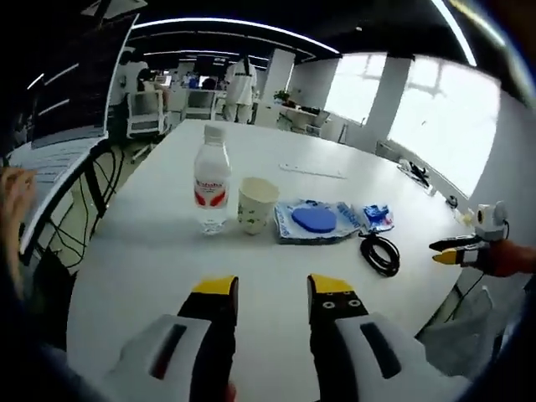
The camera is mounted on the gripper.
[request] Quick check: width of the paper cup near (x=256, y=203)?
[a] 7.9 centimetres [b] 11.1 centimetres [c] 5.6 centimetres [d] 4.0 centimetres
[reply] c
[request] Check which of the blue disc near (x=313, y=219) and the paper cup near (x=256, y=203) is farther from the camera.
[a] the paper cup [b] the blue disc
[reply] b
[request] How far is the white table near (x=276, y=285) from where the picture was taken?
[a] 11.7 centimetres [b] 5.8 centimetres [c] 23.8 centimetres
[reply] c
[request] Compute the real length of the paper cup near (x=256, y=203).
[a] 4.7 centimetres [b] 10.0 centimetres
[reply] b
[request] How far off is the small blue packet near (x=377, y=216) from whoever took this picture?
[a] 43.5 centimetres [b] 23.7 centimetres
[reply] a
